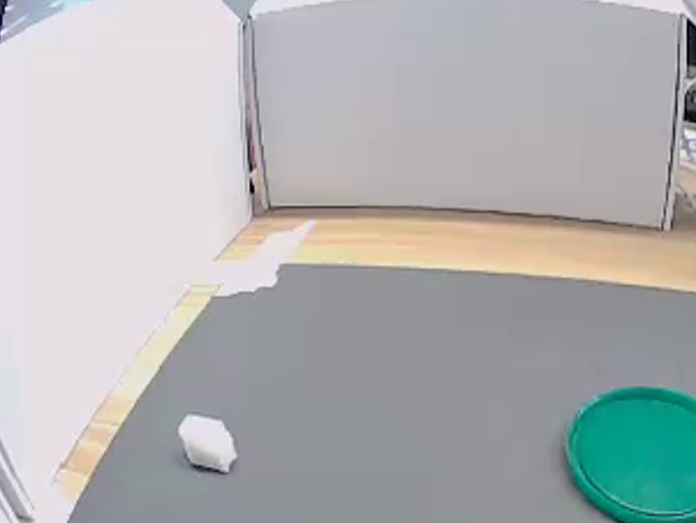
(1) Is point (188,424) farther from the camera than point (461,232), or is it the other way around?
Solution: Point (461,232)
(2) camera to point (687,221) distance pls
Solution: Approx. 476 millimeters
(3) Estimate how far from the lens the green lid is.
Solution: Approx. 263 millimeters
